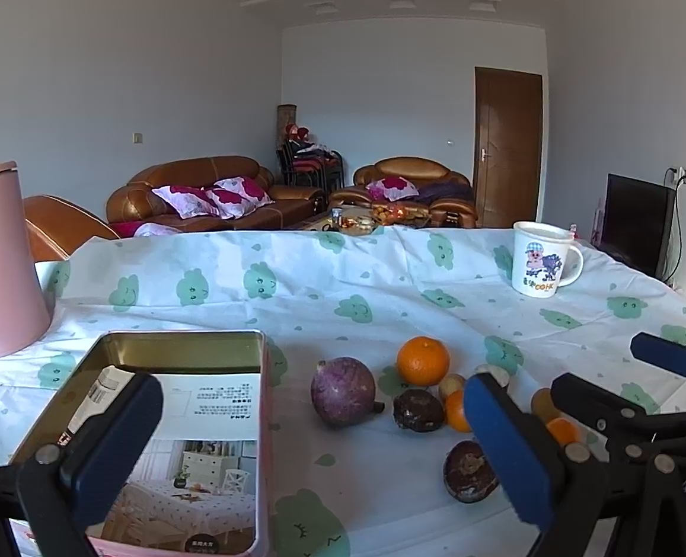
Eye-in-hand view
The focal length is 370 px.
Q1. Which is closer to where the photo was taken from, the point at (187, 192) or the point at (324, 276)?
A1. point at (324, 276)

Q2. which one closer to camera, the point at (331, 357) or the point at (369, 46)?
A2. point at (331, 357)

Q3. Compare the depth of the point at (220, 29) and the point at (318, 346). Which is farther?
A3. point at (220, 29)

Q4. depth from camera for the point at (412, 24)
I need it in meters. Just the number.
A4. 3.73

